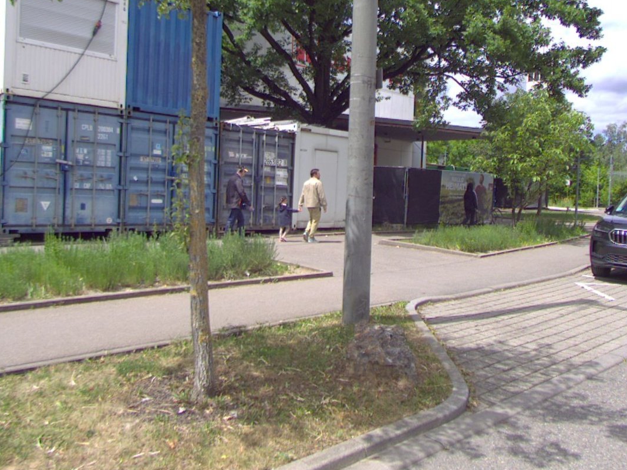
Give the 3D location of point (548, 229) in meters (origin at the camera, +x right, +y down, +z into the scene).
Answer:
(6.56, -0.17, 16.38)

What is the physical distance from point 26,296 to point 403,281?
506 centimetres

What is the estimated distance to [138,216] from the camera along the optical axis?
1291 centimetres

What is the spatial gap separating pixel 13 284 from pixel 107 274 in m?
1.00

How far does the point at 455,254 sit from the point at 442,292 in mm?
4407

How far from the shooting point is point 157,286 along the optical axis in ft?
23.2

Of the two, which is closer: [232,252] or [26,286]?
[26,286]

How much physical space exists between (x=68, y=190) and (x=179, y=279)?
5.44 metres

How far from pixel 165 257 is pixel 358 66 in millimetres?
3626

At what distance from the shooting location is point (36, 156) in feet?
37.2

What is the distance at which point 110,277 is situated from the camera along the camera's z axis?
6.97 meters

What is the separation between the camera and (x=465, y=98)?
63.8 feet

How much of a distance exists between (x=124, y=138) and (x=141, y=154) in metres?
0.61

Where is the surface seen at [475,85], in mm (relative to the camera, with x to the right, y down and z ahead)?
(5652, -5019, 20096)

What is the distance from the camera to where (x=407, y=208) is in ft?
61.7

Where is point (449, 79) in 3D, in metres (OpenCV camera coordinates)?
(4.86, -5.35, 20.56)

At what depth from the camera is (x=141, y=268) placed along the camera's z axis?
24.3 feet

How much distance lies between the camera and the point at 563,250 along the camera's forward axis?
1371cm

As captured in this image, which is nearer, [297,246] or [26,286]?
[26,286]

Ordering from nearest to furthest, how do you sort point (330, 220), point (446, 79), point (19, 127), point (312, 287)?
1. point (312, 287)
2. point (19, 127)
3. point (330, 220)
4. point (446, 79)

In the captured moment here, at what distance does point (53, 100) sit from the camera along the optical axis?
11500 millimetres

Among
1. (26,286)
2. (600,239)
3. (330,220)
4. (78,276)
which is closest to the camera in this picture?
(26,286)
